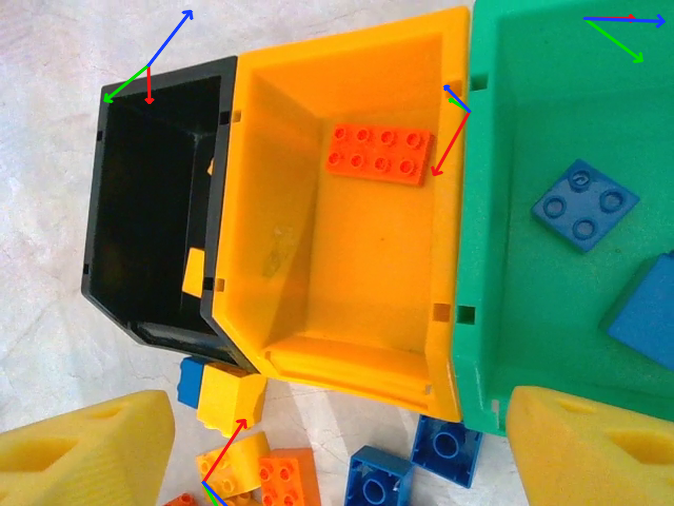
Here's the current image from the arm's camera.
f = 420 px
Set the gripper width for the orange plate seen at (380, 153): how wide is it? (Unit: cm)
3.4 cm
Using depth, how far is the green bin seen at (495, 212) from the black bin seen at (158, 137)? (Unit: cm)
25.0 cm
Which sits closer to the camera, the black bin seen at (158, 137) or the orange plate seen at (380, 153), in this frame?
the orange plate
